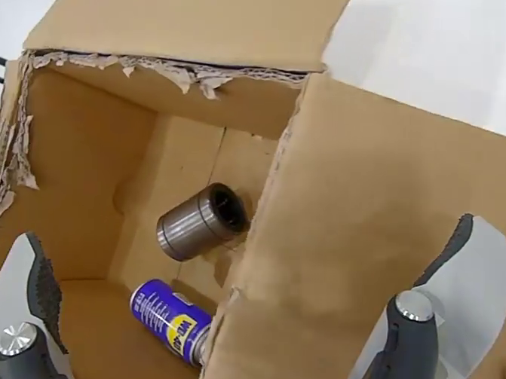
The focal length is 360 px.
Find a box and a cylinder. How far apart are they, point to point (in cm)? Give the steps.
Box: pixel (84, 145), depth ≈ 38.2 cm
Cylinder: pixel (199, 221), depth ≈ 31.5 cm
Offset across the image ≈ 14.8 cm
Depth offset = 38.2 − 31.5 = 6.7 cm
Distance = √(offset across the image² + depth offset²) = √(14.8² + 6.7²) = 16.2 cm
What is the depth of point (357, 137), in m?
0.126
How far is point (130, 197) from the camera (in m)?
0.435
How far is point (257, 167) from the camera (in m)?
0.339
